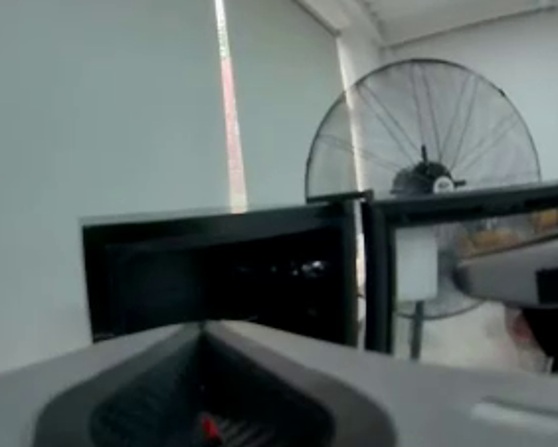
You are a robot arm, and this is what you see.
Could you work out the distance between the surface at (58, 151) and the surface at (450, 4)?
1) 3725 millimeters
2) 1810 millimeters
-> 1
Range to the surface at (450, 4)?
1) 2584 millimeters
2) 3732 millimeters
3) 5391 millimeters
-> 1
Give the range difference of the surface at (72, 149) relative to the surface at (24, 230).
1) 100 millimeters
2) 66 millimeters
-> 1
